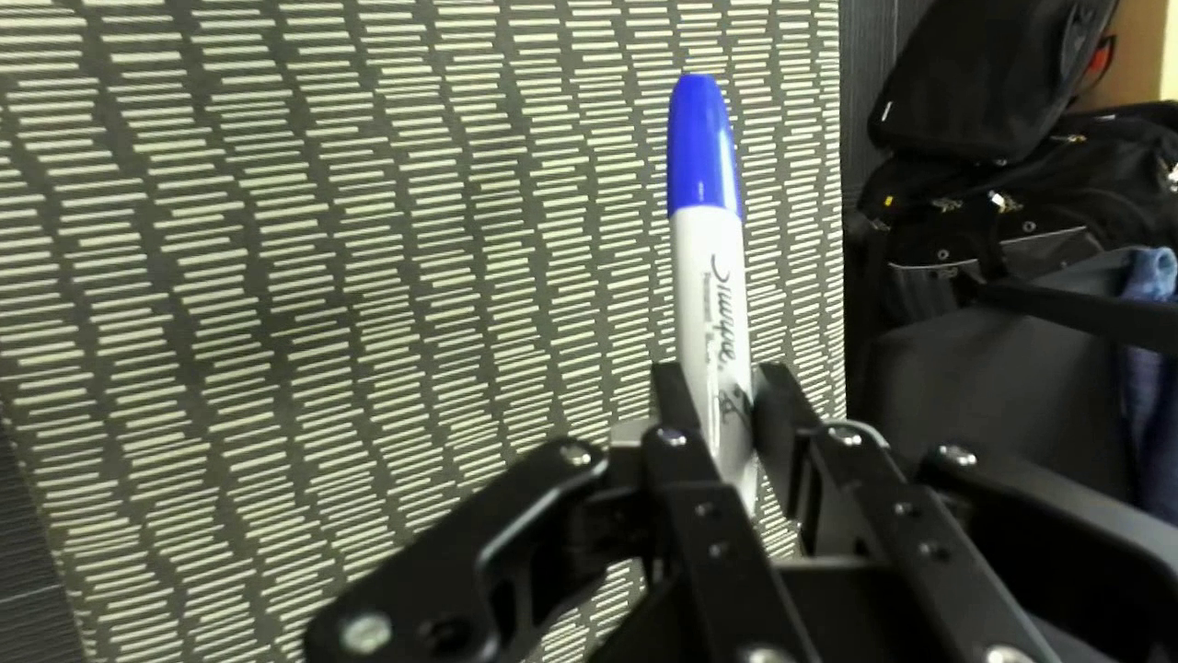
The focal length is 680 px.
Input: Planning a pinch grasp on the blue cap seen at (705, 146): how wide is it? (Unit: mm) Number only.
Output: 19
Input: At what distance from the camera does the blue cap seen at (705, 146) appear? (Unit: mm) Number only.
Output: 192
